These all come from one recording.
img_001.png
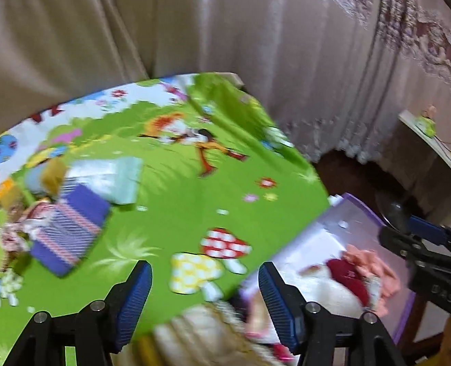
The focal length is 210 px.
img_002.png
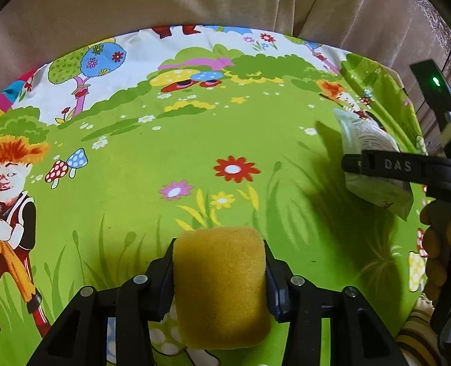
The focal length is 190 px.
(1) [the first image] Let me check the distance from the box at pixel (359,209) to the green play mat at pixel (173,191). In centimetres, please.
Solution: ~35.7 centimetres
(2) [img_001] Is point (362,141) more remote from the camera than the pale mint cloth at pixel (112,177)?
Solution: Yes.
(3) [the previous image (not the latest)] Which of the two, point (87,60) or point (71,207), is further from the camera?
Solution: Point (87,60) is further.
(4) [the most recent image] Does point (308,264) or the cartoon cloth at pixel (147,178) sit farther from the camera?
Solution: My answer is the cartoon cloth at pixel (147,178).
